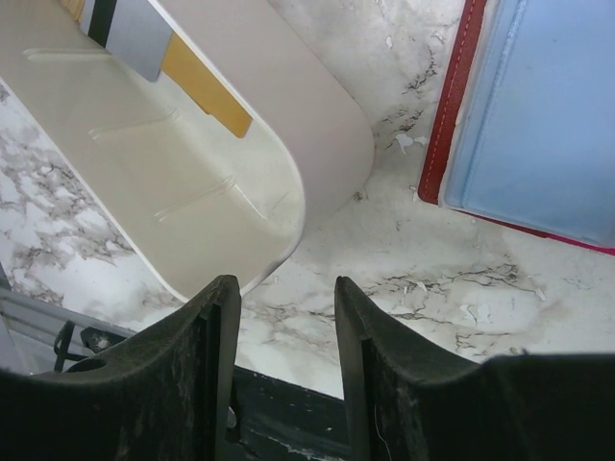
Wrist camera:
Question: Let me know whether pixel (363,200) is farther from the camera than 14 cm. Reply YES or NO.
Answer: YES

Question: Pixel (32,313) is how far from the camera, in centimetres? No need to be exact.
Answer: 49

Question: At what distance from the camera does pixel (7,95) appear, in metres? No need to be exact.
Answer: 0.34

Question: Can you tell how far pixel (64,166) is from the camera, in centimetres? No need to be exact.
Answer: 34

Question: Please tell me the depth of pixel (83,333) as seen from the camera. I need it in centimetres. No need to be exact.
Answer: 43

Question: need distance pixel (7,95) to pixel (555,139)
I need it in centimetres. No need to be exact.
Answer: 40

